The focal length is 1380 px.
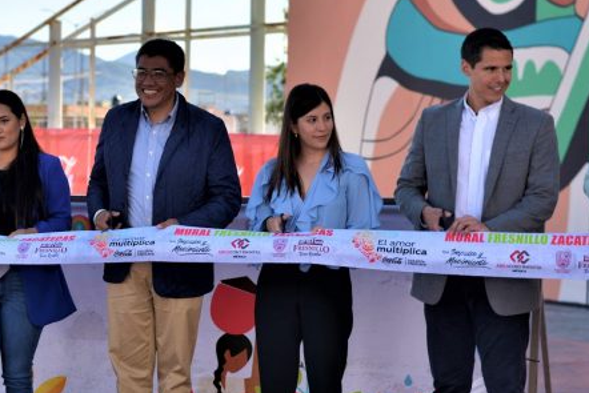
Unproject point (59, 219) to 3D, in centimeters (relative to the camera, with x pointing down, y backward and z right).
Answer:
(11, -650, -112)

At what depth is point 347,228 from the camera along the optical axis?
617cm

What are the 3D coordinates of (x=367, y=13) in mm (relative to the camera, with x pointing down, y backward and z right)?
(-2173, -16536, 857)

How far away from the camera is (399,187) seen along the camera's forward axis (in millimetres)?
6313

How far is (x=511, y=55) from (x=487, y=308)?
1.08 metres

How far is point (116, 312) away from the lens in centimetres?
628

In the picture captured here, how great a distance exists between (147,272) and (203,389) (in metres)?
0.85

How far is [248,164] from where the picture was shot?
2220 cm

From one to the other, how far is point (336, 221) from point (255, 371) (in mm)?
1029

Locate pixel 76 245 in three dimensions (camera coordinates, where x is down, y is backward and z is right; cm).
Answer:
(22, -622, -99)

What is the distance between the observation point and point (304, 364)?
21.1 ft

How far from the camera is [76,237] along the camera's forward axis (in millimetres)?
6231

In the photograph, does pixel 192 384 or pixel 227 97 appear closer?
pixel 192 384

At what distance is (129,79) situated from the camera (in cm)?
672

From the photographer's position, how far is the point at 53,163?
660cm

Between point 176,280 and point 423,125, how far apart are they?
4.25 ft

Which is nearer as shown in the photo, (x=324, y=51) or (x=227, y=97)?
(x=324, y=51)

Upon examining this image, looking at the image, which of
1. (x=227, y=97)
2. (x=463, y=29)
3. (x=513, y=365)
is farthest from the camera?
(x=227, y=97)

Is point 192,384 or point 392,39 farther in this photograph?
point 392,39

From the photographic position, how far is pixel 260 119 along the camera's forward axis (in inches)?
1175

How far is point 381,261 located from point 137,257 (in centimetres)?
109

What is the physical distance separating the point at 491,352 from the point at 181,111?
1739 mm

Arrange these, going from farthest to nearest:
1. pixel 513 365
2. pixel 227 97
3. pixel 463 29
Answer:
pixel 227 97
pixel 463 29
pixel 513 365
